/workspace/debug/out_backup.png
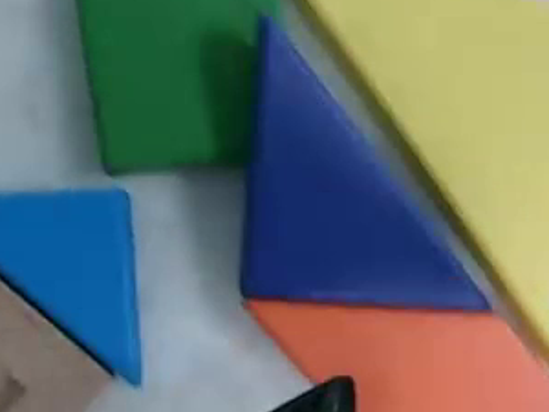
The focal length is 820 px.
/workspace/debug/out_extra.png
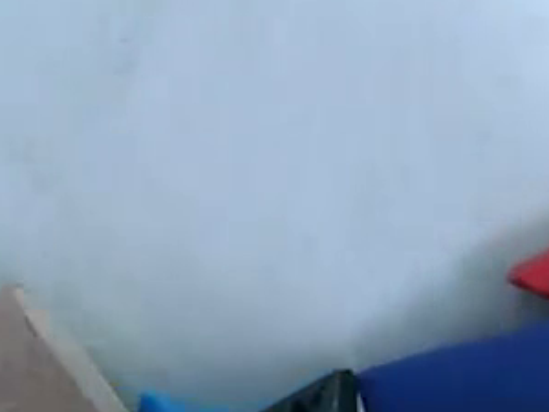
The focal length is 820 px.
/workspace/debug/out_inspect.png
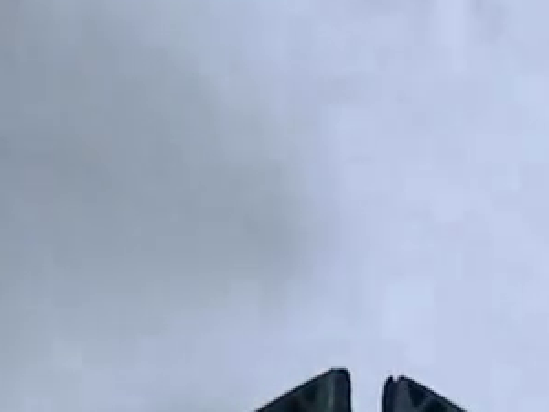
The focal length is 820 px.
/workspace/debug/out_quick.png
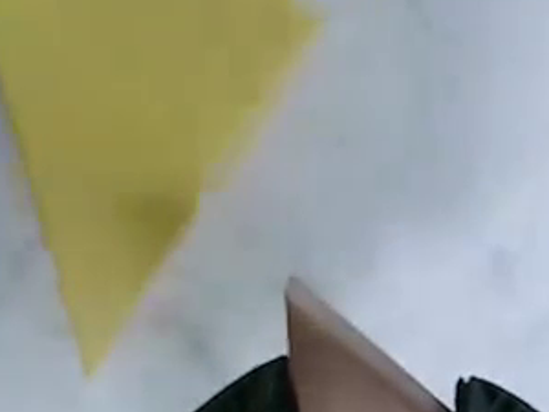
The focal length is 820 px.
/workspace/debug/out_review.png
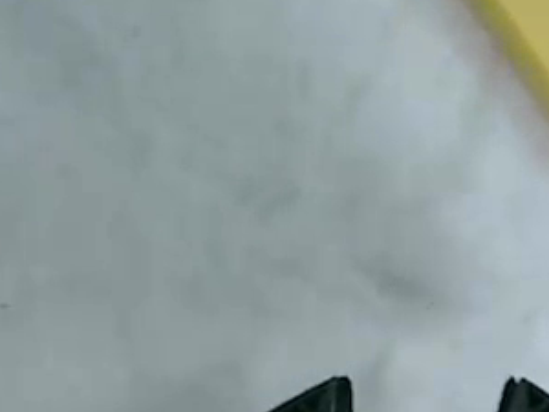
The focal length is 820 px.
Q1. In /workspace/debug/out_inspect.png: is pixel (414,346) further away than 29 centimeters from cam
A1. No.

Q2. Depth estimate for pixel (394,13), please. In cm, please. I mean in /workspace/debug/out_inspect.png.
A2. The camera is 14.4 centimeters from pixel (394,13).

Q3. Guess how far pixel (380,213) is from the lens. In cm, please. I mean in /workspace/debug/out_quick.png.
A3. Its depth is about 14.3 centimeters.

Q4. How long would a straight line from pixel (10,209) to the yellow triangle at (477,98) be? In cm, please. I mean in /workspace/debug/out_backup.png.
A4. About 8.5 centimeters.

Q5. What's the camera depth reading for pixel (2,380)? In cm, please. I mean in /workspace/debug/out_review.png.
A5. Approximately 14.3 centimeters.

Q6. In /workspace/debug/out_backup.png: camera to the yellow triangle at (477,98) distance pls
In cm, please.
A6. Looks like 15.5 centimeters.

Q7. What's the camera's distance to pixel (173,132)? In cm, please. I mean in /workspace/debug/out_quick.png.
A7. About 13.8 centimeters.

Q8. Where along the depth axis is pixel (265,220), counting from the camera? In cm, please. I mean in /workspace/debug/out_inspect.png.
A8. Roughly 15.3 centimeters from the viewpoint.

